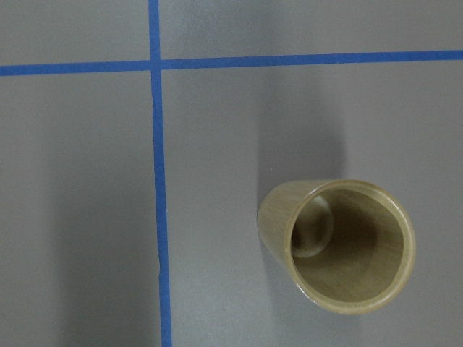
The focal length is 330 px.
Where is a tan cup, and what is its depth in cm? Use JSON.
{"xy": [341, 236], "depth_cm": 30.4}
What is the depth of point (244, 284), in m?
0.330
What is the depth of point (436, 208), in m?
0.340
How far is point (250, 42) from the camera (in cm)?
33.5
